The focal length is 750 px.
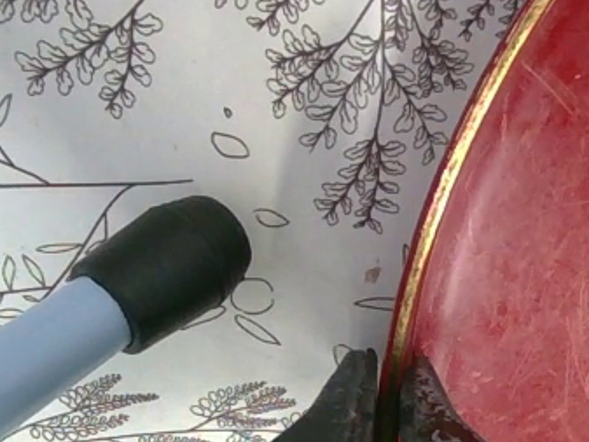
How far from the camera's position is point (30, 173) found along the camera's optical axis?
0.14 metres

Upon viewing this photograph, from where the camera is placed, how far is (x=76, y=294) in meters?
0.12

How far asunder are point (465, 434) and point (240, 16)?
78 millimetres

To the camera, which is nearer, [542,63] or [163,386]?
[542,63]

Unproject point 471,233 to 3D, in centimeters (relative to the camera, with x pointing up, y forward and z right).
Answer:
(-0.2, 13.7, 3.3)

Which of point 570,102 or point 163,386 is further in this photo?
point 163,386

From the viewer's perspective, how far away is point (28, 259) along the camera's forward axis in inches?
5.62

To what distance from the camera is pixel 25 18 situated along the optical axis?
0.13 metres

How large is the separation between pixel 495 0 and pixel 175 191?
0.07m

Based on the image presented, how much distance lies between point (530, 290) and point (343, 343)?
3.9cm

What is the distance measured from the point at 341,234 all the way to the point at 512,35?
0.05m

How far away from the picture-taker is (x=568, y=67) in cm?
12.9

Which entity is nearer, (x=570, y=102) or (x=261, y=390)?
(x=570, y=102)

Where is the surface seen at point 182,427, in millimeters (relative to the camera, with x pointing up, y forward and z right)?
(-42, 155, -22)

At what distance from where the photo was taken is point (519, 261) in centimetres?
14.0

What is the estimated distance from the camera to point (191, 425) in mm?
154

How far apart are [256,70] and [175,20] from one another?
1.5 centimetres

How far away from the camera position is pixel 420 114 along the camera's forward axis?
137 mm

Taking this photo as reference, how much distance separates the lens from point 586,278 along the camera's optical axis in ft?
0.47

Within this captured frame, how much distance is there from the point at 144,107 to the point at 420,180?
51 mm

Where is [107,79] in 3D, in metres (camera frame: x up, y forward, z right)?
(0.023, 0.133, -0.031)
